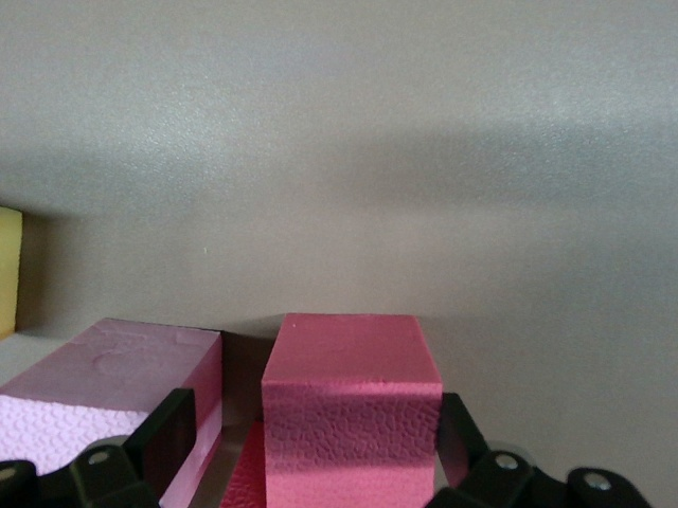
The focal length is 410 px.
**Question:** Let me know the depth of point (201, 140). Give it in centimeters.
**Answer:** 17.5 cm

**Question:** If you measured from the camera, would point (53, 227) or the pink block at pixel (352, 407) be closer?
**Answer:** the pink block at pixel (352, 407)

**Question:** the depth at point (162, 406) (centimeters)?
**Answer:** 13.3 cm

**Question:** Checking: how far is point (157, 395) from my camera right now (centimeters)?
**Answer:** 14.8 cm

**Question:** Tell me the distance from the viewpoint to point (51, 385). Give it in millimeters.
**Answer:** 143 mm

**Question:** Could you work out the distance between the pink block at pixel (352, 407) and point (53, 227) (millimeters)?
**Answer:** 158 mm

